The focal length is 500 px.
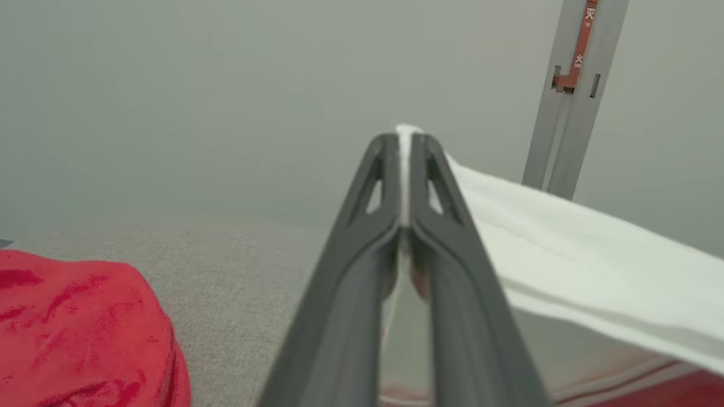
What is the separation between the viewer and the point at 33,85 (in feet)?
2.53

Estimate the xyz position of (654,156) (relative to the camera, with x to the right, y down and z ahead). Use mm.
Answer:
(426, -67, 702)

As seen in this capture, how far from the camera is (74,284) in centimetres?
33.6

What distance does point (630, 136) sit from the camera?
2.273 feet

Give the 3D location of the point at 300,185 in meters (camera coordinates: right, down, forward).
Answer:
(-0.096, -0.031, 0.799)

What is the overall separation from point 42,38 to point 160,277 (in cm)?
55.2

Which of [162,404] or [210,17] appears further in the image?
[210,17]

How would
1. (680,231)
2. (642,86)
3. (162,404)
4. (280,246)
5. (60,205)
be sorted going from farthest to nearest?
(60,205)
(680,231)
(642,86)
(280,246)
(162,404)

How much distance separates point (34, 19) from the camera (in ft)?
2.37

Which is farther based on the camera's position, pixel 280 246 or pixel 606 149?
pixel 606 149

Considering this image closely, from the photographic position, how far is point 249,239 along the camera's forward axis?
473 millimetres

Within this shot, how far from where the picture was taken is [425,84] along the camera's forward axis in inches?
27.62

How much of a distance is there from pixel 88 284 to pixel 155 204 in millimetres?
525

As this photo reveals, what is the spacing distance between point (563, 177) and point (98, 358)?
0.65 m

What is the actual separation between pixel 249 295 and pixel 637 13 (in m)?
0.60

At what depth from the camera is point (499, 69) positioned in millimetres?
680

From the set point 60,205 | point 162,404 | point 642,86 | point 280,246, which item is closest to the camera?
point 162,404

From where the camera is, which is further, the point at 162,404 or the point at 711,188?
the point at 711,188

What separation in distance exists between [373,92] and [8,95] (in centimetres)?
57.8

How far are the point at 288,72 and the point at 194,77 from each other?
14.3 centimetres

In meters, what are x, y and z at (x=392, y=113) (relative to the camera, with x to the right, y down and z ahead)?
(0.046, -0.134, 0.726)

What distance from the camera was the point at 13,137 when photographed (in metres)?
0.82

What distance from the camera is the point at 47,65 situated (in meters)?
0.75
